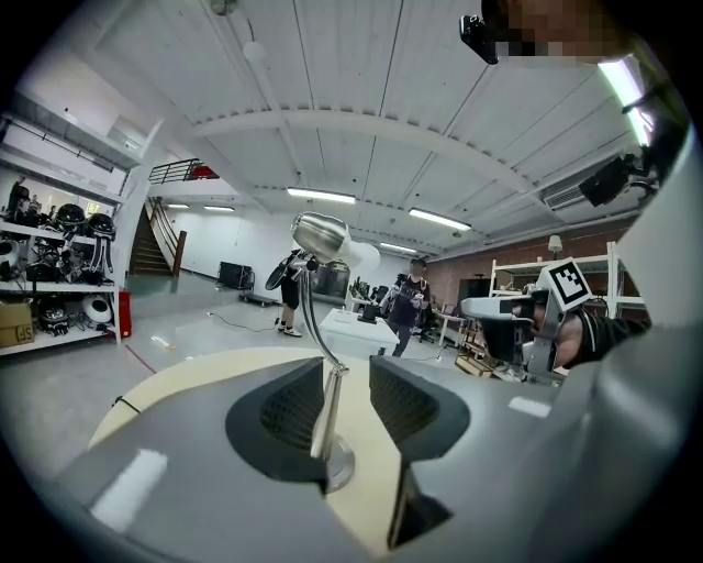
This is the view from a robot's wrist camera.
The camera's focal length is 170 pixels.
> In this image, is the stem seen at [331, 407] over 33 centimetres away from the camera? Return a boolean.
false
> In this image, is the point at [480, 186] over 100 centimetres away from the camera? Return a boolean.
true
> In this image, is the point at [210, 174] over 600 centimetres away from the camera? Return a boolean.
false
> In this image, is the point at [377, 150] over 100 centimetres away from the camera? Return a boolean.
true
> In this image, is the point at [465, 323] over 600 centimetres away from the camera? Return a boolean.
false
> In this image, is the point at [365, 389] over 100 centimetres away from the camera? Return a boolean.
false
